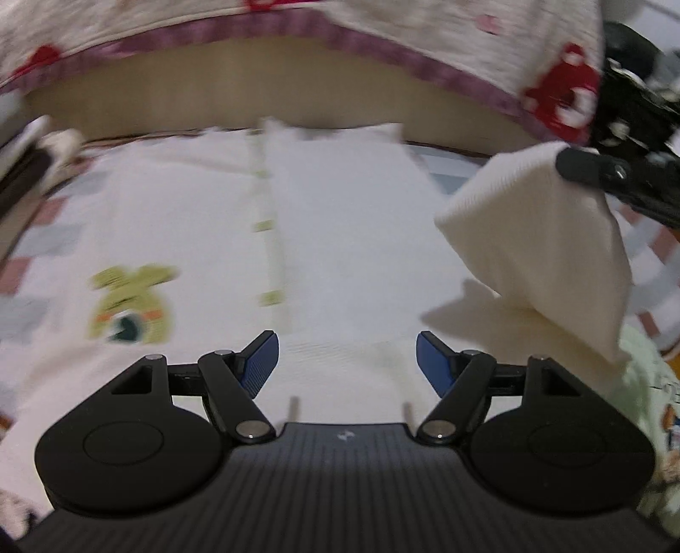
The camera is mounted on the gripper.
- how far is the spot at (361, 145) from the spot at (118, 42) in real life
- 50.4 centimetres
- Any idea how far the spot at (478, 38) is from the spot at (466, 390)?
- 60.5 centimetres
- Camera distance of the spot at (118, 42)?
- 34.5 centimetres
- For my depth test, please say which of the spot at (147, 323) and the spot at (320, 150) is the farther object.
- the spot at (320, 150)
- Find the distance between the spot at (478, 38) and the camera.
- 42.9 centimetres
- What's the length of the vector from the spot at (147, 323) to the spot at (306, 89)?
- 46.7 centimetres
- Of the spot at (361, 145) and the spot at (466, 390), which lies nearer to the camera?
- the spot at (466, 390)
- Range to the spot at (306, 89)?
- 51.4 centimetres
